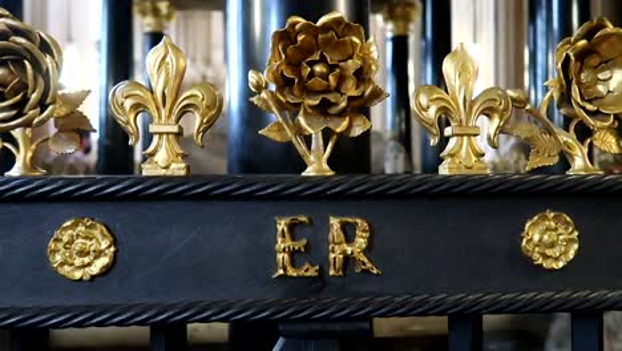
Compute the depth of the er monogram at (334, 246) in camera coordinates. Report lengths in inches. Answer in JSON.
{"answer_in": 54.0}
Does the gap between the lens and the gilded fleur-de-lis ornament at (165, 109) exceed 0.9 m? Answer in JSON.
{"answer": true}
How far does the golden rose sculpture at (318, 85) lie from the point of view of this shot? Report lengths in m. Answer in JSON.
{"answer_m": 1.358}
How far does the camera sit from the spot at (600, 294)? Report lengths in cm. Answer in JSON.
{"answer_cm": 141.5}
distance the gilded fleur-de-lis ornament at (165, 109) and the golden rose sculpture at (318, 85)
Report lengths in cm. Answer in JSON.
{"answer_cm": 17.1}
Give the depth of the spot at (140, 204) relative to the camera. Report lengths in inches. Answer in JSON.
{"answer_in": 53.1}
